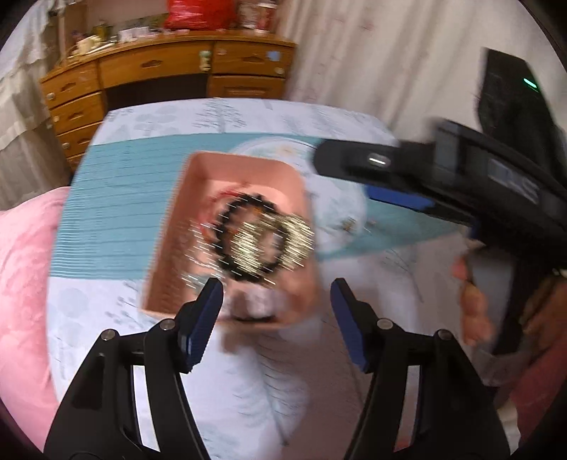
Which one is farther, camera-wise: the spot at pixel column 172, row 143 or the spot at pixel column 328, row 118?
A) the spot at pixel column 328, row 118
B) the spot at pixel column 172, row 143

A

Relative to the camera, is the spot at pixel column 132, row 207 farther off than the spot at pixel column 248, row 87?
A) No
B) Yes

A

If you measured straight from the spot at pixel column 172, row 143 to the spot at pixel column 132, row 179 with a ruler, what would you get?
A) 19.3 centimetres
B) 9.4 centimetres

B

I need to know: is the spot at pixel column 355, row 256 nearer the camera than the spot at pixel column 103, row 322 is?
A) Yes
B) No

B

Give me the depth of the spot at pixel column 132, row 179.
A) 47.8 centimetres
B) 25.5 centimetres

B

